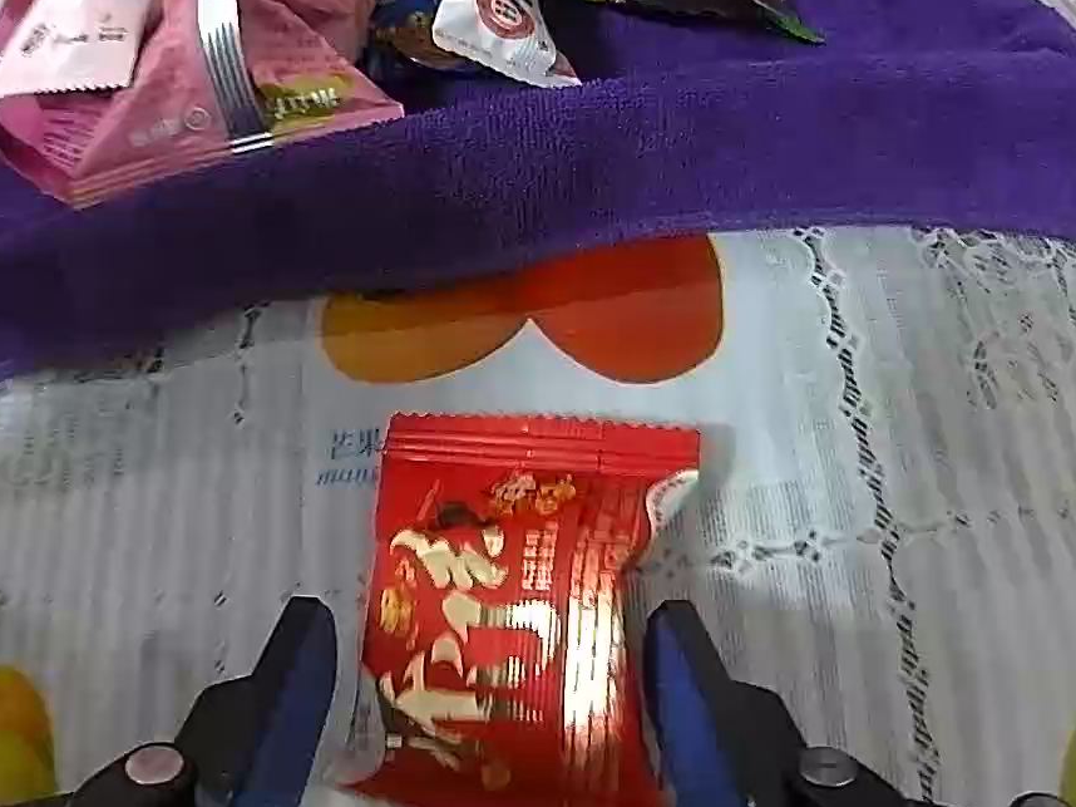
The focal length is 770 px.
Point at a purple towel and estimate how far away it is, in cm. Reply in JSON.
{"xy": [477, 170], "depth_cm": 14.3}
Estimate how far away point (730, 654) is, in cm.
12.2
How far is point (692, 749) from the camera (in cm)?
8.8
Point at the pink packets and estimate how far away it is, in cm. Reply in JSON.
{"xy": [176, 57], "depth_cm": 15.0}
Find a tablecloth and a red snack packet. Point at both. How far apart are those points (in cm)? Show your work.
Tablecloth: pixel (916, 471), depth: about 12.8 cm
Red snack packet: pixel (521, 634), depth: about 10.8 cm
Gap in the image plane: about 7.8 cm
Depth gap = 12.8 - 10.8 = 2.0 cm
Distance = sqrt(gap in the image plane^2 + depth gap^2) = sqrt(7.8^2 + 2.0^2) = 8.1 cm
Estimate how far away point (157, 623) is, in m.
0.143
